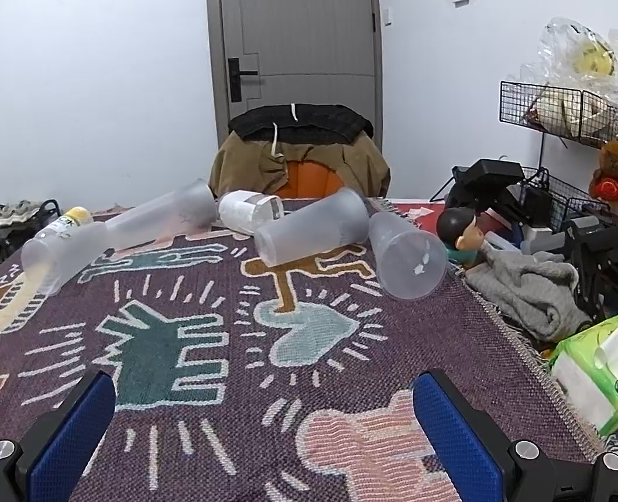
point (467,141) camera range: 110.5 centimetres
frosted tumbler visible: True
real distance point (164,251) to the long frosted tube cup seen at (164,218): 6.7 centimetres
